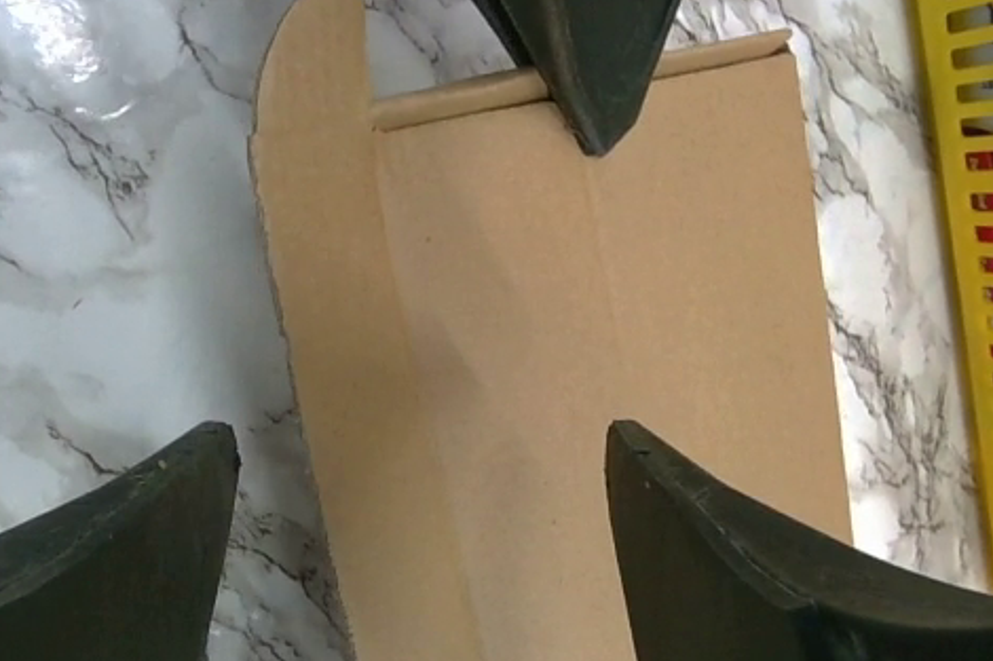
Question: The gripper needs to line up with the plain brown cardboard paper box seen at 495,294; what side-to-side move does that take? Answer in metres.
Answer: To line the gripper up with the plain brown cardboard paper box seen at 495,294, it needs to move 0.016 m right.

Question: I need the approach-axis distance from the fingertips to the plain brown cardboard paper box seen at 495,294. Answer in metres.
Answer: The approach depth from the fingertips to the plain brown cardboard paper box seen at 495,294 is about 0.038 m.

